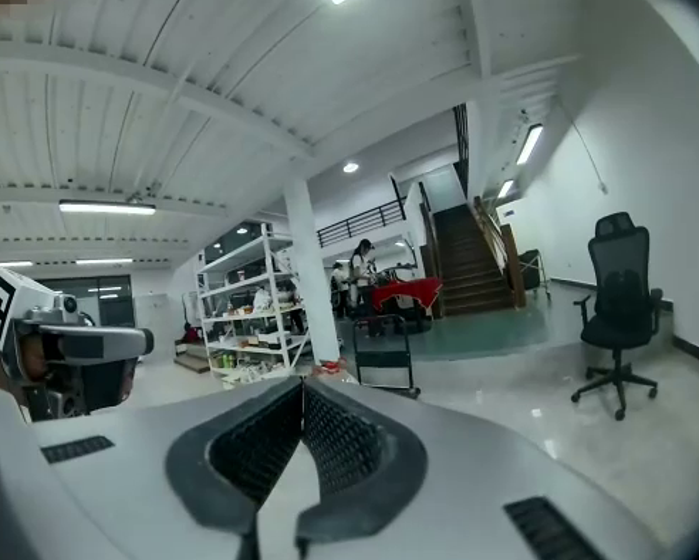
[INFO] depth order the spot at <316, 168> vs the cart near <384, 363> - farther: the spot at <316, 168>
[INFO] the spot at <209, 104> range from camera: 3.8 ft
[INFO] the spot at <465, 309> depth: 12.0 ft
[INFO] which nearer the spot at <476, 302> or the spot at <306, 120>: the spot at <306, 120>
[INFO] lens-to-spot at <279, 76> distance: 4.2 ft
[INFO] depth to the spot at <203, 232>: 12.3 ft
[INFO] real distance the spot at <316, 168> to the cart near <384, 363>: 7.6 ft
[INFO] distance the spot at <465, 309> to the spot at <306, 120>: 12.2 ft
